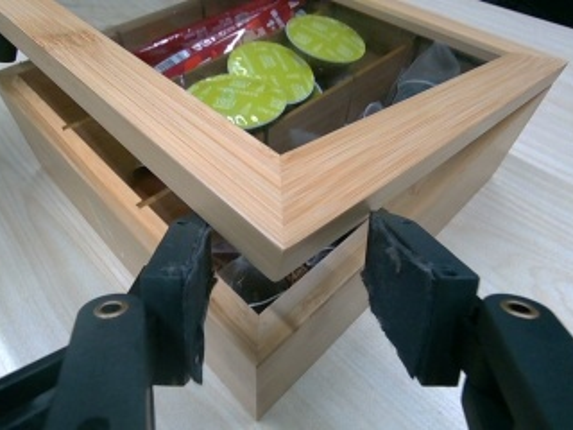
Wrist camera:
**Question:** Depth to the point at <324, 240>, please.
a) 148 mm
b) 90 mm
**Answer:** b) 90 mm

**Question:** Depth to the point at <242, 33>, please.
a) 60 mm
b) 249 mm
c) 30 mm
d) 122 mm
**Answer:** b) 249 mm

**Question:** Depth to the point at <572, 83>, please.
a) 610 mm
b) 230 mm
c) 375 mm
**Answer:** c) 375 mm

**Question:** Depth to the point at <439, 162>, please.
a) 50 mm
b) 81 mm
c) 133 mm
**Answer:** c) 133 mm

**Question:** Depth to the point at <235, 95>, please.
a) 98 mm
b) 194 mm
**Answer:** b) 194 mm

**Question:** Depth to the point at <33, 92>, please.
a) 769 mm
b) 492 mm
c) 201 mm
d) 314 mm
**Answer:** c) 201 mm

